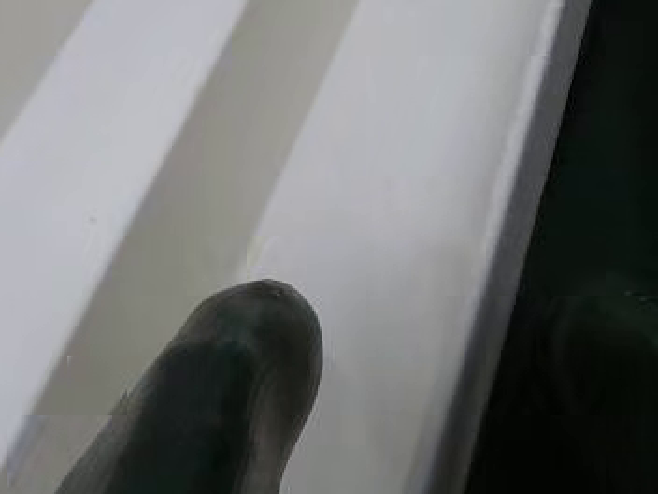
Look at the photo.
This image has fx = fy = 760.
Which sits in front relative to the camera, the surface at (449, 483) or the surface at (156, 412)?
surface at (156, 412)
Relative to the camera, is the surface at (111, 8) farther off than the surface at (520, 165)? Return a boolean.
True
How far apart, point to point, are the surface at (449, 483) and the surface at (520, 165)? Measure in cm.
5.3
Say whether the surface at (346, 186) is located less than 6.2 centimeters from the camera that shot this. Return a boolean.
False
